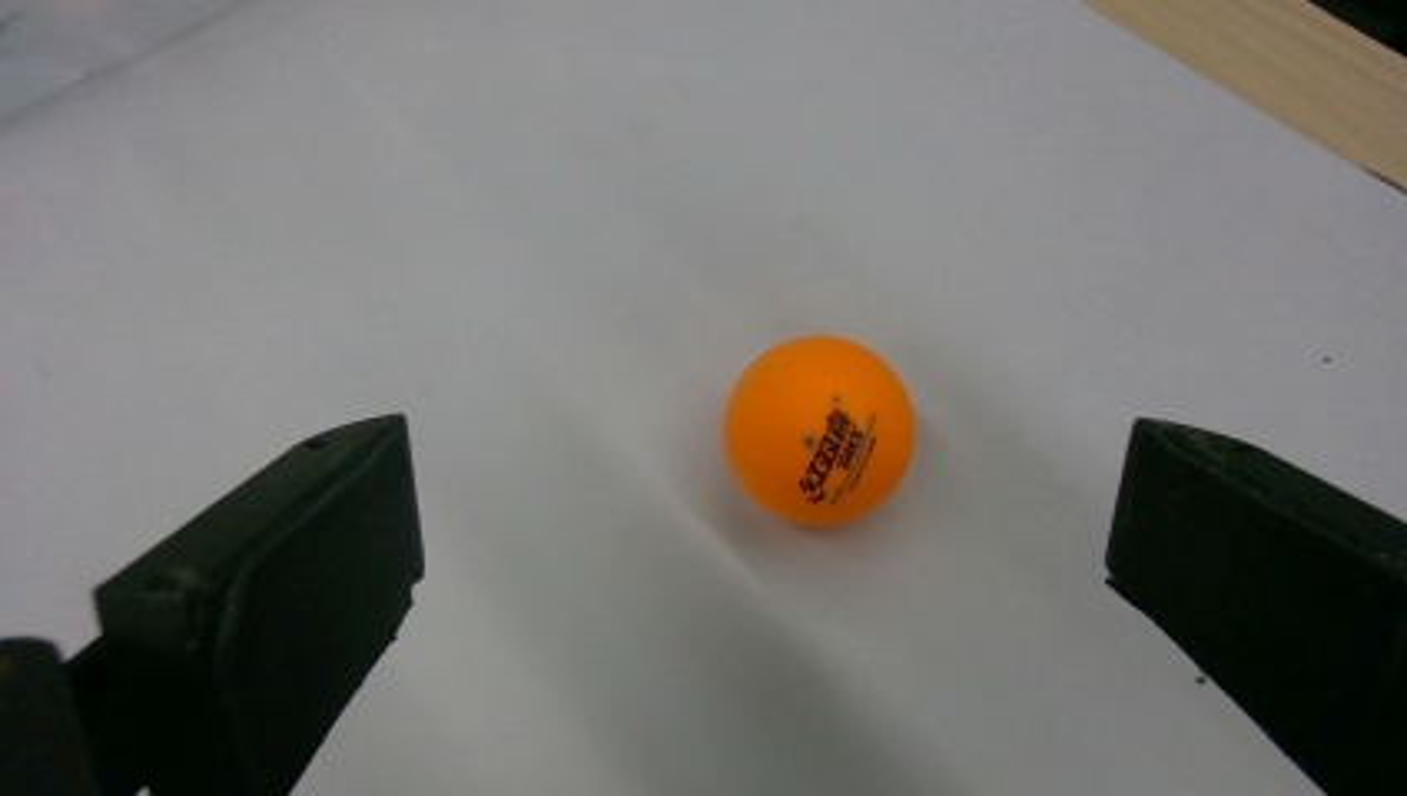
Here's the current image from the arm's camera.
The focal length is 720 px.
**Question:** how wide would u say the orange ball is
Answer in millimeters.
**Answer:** 37 mm

